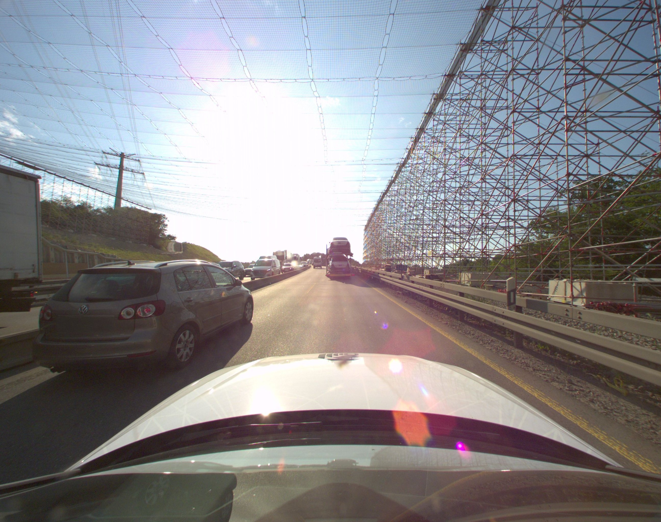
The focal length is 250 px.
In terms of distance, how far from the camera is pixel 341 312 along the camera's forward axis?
752 centimetres

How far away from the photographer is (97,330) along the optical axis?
2479 mm

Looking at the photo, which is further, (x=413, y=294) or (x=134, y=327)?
(x=413, y=294)

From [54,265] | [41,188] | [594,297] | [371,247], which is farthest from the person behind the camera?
[371,247]

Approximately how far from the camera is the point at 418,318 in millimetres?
6486

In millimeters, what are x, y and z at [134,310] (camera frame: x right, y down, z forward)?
(-2287, 574, 2811)

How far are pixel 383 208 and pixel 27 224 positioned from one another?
50.5 metres

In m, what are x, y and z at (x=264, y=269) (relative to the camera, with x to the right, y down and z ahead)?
(-6.27, 0.83, 21.98)

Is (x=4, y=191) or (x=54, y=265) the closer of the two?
(x=54, y=265)

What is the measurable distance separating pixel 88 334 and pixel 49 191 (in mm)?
8097

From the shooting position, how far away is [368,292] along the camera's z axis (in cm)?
1206

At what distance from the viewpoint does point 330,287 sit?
579 inches

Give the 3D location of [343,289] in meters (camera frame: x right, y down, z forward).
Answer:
(0.44, 1.63, 13.60)

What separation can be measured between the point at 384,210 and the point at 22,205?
157 feet

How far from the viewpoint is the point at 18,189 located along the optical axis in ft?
21.8

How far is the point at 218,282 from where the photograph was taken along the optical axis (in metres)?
4.84

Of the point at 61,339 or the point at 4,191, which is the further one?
the point at 4,191

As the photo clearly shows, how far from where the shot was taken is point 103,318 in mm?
2554

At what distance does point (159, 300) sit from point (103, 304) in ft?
2.23

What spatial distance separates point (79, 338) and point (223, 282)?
8.61 feet

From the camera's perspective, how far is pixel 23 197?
676cm

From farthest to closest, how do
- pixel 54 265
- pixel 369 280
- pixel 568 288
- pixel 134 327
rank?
pixel 369 280 → pixel 568 288 → pixel 54 265 → pixel 134 327

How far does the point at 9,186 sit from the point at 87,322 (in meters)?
7.67
